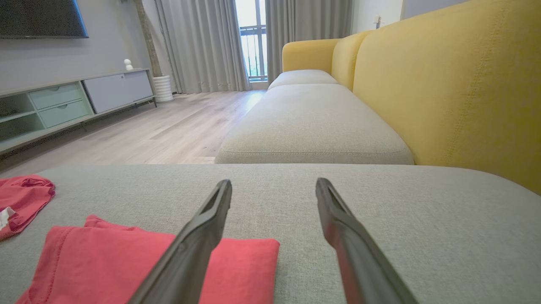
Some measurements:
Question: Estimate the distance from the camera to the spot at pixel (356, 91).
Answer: ~1281 mm

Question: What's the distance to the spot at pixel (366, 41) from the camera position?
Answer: ~1190 mm

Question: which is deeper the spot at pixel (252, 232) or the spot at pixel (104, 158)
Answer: the spot at pixel (104, 158)

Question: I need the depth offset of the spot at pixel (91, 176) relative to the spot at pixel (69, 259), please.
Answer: ~251 mm

